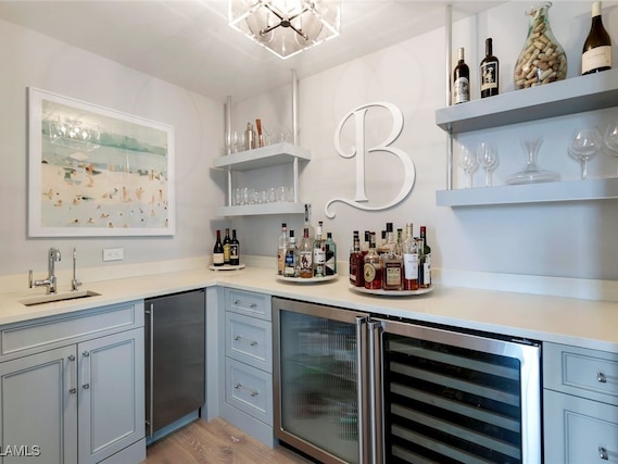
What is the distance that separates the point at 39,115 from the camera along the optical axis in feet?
6.02

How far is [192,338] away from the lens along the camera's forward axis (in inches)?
74.9

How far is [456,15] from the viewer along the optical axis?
5.60 feet

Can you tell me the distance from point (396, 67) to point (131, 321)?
2.16m

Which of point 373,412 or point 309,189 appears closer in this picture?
point 373,412

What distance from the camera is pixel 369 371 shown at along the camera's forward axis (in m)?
1.38

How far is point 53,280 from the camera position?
1737 mm

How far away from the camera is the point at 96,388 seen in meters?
1.50

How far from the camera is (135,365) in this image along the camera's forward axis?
1649mm

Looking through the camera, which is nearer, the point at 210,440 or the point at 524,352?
the point at 524,352

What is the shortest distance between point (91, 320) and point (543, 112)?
7.69ft

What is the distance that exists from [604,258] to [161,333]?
2250 millimetres

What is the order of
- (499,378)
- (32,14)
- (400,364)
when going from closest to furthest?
(499,378) → (400,364) → (32,14)

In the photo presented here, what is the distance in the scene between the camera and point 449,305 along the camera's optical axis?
1.34 meters

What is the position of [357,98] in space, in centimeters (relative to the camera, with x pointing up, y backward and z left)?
(93, -214, -34)

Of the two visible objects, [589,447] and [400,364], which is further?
[400,364]

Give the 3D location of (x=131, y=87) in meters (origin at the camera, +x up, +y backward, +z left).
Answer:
(1.06, -2.28, 1.30)

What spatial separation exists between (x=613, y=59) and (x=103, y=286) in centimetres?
291

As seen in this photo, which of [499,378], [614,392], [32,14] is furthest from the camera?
[32,14]

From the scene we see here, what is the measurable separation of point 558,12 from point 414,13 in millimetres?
677

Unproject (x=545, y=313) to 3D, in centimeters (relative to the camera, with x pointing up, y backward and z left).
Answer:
(-32, -119, -93)

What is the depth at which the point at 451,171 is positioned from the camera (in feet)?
5.66

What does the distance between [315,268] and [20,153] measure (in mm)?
1827
